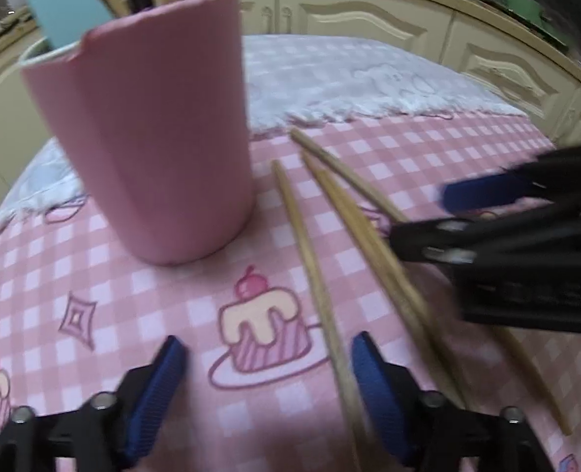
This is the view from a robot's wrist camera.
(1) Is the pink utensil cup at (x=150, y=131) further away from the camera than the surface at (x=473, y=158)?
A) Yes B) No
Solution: B
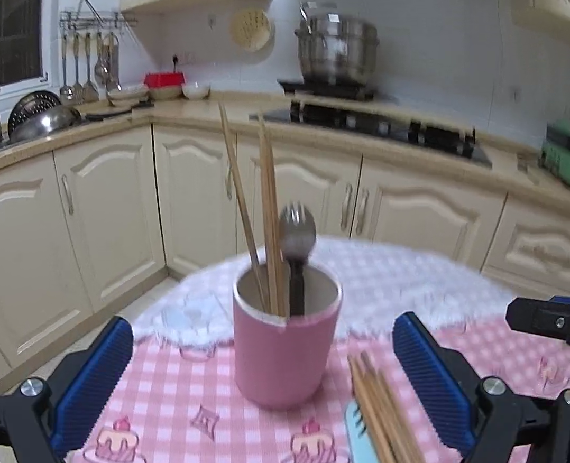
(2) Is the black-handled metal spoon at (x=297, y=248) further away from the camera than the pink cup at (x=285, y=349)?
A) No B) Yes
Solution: B
